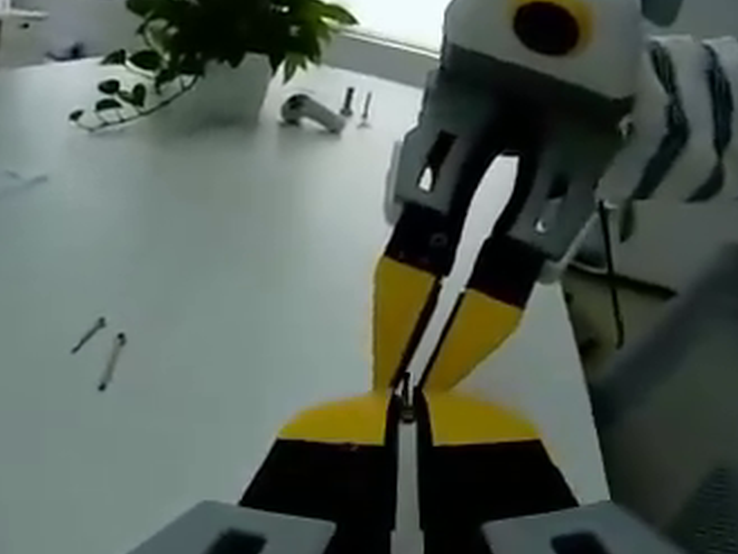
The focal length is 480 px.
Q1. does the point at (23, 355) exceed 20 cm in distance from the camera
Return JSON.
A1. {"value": true}

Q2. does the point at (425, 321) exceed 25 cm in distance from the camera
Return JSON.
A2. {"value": false}

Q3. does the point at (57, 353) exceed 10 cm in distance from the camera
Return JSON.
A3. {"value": true}

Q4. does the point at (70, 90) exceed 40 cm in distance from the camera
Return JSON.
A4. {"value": true}

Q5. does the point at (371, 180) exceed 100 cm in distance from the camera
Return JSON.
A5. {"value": false}

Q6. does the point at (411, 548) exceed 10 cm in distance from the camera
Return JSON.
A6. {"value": true}

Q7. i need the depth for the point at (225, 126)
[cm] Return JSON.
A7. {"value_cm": 75.7}

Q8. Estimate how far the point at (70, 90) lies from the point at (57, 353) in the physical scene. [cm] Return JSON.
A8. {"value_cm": 75.7}

